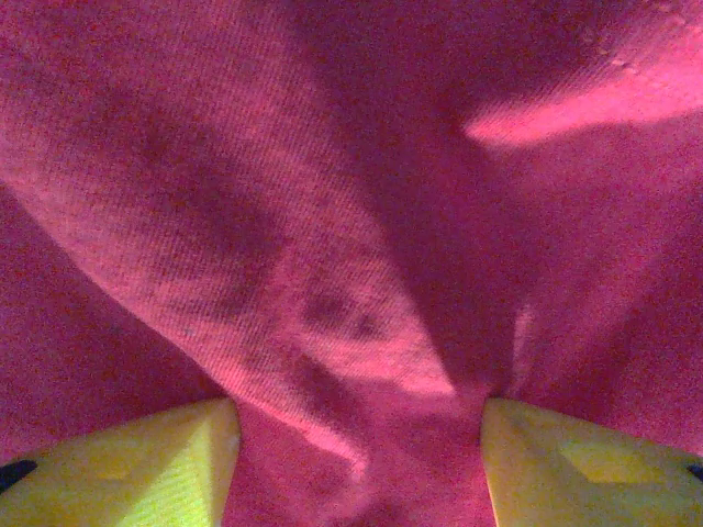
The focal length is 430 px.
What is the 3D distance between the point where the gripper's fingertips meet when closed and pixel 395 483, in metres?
0.02

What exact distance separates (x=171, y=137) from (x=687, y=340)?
0.356 feet

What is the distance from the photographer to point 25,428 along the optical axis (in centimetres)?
8.7

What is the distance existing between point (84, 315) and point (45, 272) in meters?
0.01

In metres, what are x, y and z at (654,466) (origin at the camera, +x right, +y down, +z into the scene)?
(0.045, 0.030, 0.062)

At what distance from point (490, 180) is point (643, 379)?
5.8 cm

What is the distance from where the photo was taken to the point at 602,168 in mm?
80

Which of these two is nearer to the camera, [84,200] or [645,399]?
[84,200]

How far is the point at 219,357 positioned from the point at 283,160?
0.127 feet

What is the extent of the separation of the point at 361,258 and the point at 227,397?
4.1 cm

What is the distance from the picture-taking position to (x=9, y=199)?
2.92 inches

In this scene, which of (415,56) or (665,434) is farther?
(665,434)

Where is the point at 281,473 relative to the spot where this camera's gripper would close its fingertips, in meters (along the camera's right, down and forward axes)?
(-0.018, 0.016, 0.008)

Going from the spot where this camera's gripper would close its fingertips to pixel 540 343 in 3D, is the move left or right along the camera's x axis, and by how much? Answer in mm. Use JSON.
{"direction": "right", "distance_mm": 39}

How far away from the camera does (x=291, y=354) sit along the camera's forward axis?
0.273 ft

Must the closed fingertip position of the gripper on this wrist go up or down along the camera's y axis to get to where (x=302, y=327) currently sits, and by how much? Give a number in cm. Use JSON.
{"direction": "up", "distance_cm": 2.2}

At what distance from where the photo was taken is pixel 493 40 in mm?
69

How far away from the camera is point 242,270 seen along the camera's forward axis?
7.7 cm

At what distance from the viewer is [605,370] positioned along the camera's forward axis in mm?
94

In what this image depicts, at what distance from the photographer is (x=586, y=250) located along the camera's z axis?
0.280 feet

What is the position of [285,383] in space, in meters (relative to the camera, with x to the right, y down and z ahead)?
(-0.013, 0.024, 0.084)

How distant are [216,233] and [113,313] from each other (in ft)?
0.10

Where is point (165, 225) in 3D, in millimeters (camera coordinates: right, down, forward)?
(-31, -6, 72)

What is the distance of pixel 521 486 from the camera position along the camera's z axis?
0.07 meters

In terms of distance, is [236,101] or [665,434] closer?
[236,101]
